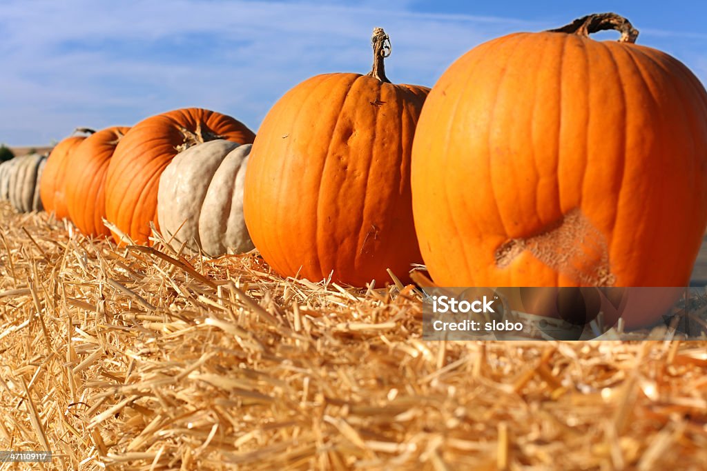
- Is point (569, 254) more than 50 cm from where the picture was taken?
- yes
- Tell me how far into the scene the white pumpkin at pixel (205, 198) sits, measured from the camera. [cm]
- around 172 cm
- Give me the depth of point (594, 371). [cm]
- around 89 cm
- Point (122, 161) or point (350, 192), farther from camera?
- point (122, 161)
